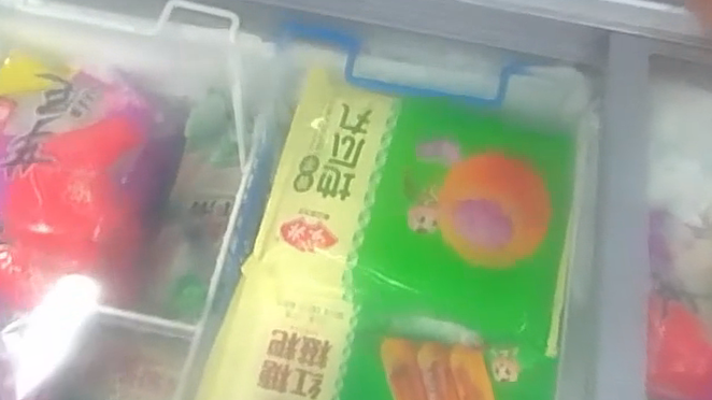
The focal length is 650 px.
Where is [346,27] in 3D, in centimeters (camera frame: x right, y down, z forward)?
(-0.7, -13.9, 52.0)

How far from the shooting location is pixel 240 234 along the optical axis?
0.565 m

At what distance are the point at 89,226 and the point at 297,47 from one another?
0.738 ft

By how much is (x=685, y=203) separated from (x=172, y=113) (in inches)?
18.78

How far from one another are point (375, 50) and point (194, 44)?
159 millimetres

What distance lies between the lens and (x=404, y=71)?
516 millimetres

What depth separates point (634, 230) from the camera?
0.407 m

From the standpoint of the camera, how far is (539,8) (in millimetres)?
515

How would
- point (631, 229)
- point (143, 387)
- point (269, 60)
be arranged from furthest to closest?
point (143, 387) > point (269, 60) > point (631, 229)

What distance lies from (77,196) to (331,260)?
0.722 feet

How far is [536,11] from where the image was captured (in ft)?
1.690

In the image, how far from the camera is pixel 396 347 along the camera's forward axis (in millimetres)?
508

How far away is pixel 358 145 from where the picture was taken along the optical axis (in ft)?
1.596

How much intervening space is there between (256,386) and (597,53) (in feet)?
1.202

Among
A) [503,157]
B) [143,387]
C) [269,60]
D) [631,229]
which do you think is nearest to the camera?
[631,229]

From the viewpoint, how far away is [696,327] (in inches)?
20.83

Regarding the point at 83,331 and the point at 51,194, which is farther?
the point at 83,331

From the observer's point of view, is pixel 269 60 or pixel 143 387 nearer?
pixel 269 60

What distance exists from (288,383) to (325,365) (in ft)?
0.102

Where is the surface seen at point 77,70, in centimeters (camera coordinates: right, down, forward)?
(-25.9, -12.1, 60.4)

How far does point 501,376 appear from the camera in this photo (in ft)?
1.614

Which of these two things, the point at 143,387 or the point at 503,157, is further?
the point at 143,387

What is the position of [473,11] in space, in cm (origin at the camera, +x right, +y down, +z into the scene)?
(9.5, -15.3, 52.4)
